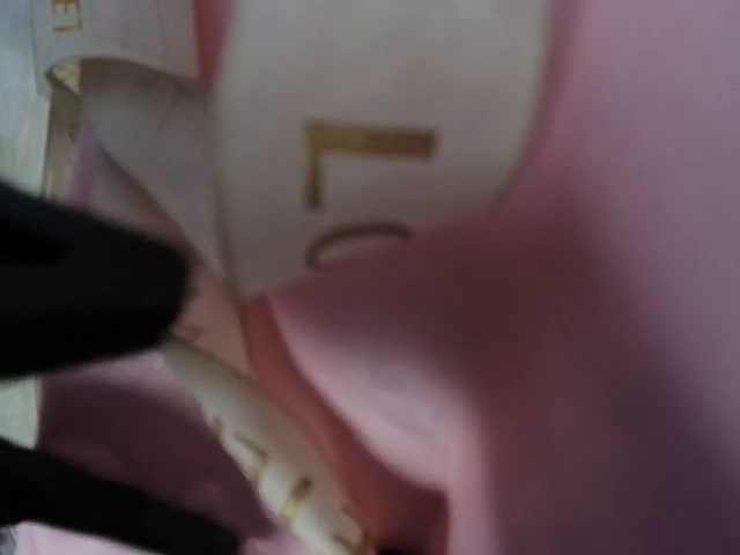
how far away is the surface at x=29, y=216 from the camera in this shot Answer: 6.5 cm
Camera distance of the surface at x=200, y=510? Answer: 10.6 cm
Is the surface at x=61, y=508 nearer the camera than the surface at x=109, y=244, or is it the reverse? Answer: The surface at x=109, y=244
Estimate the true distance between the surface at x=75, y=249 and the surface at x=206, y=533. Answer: 6.7 cm
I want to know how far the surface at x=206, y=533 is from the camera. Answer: 10.3 cm
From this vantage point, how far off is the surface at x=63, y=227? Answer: 6.4 cm
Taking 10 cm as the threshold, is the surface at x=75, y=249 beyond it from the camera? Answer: No
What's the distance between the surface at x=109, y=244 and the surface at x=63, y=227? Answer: 0.7 cm
